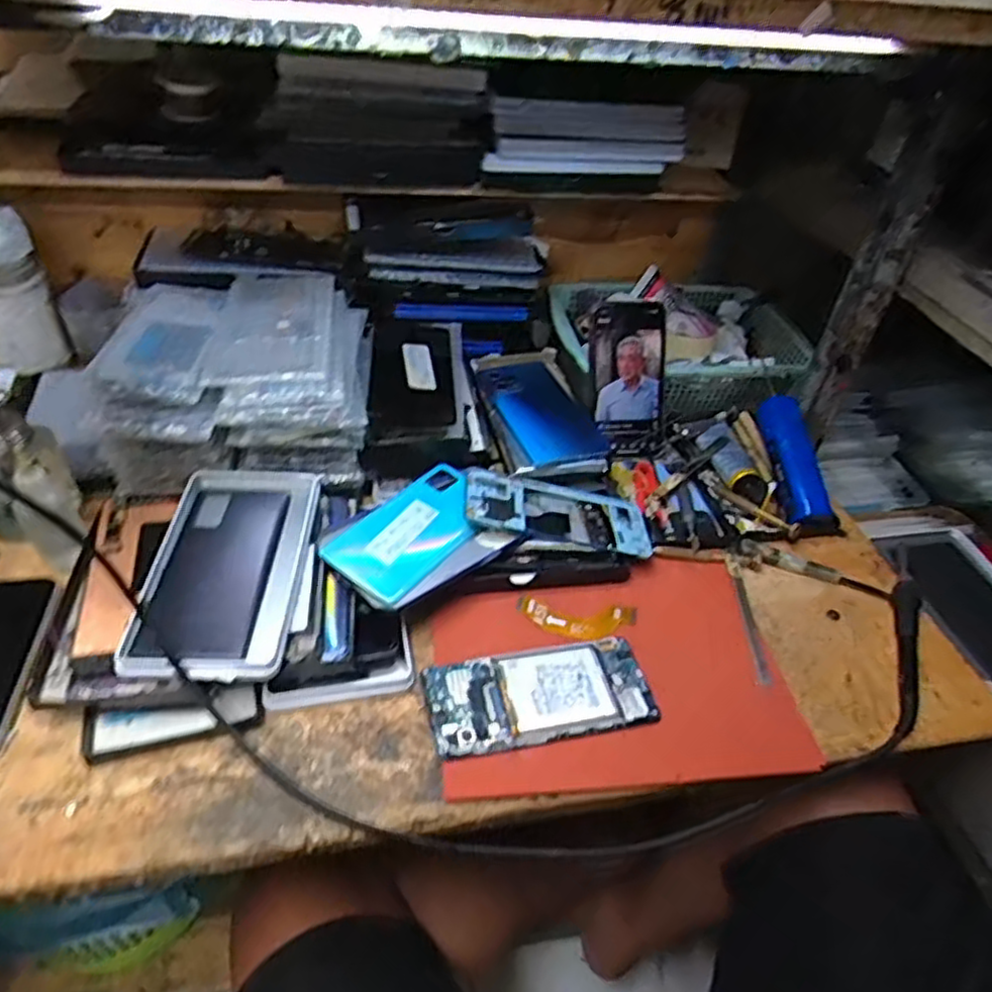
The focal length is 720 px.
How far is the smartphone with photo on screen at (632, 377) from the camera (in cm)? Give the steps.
Edges: (627, 300), (627, 436)
True size across the line of sight ≈ 13.4 cm
Size in pixels = 436 − 300 = 136 px
Distance = focal length × true size / size in pixels = 720 × 13.4 / 136 = 70.9 cm
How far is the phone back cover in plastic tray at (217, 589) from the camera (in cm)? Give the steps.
Edges: (219, 470), (220, 682)
True size across the line of sight ≈ 15.4 cm
Size in pixels = √((220 − 219)² + (682 − 470)²) = 212 px
Distance = focal length × true size / size in pixels = 720 × 15.4 / 212 = 52.3 cm
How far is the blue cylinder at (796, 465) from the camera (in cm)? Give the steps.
Edges: (770, 397), (816, 535)
True size across the line of sight ≈ 13.8 cm
Size in pixels = √((816 − 770)² + (535 − 397)²) = 145 px
Distance = focal length × true size / size in pixels = 720 × 13.8 / 145 = 68.5 cm
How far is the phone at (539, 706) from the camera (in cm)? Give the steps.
Edges: (428, 718), (646, 680)
True size across the line of sight ≈ 15.4 cm
Size in pixels = √((646 − 428)² + (718 − 680)²) = 221 px
Distance = focal length × true size / size in pixels = 720 × 15.4 / 221 = 50.2 cm
